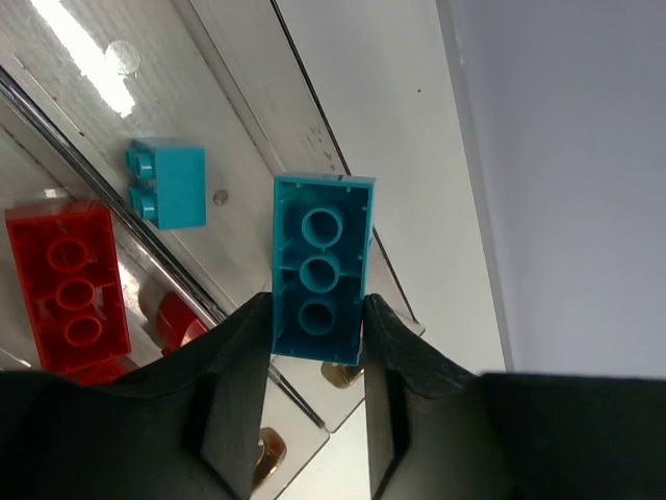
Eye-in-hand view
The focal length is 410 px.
> How wide is the glossy cyan brick seen at 321,261 from the gripper's point of view? Measure in cm. Format: JSON
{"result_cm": 3.1}
> Let me check the distance from the red brick seen at 68,288 to the smaller cyan brick seen at 171,184. Measure in cm. Format: JSON
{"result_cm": 5.6}
> Quick one: depth of the smaller cyan brick seen at 171,184? Measure in cm. Format: JSON
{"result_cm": 15.3}
> Camera-to-red brick seen at 68,288 range? Measure in cm. Format: JSON
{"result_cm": 15.3}
> How long is the glossy cyan brick seen at 321,261 in actual size? Measure in cm. Format: JSON
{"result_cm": 6.3}
